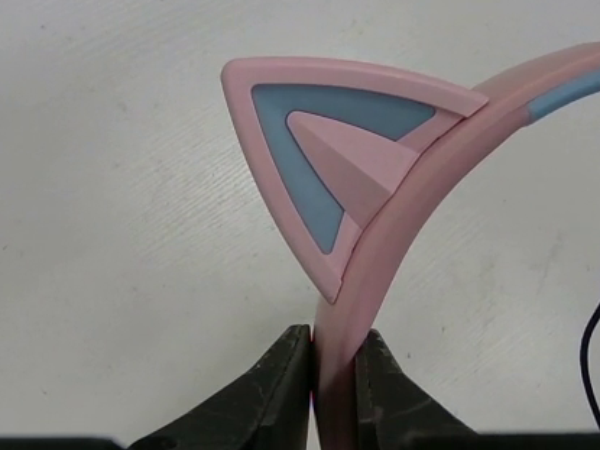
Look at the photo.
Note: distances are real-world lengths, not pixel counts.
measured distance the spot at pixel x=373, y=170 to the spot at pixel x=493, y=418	13.7 in.
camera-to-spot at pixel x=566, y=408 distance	16.1 in.
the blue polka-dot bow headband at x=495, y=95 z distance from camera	No blue polka-dot bow headband in this image.
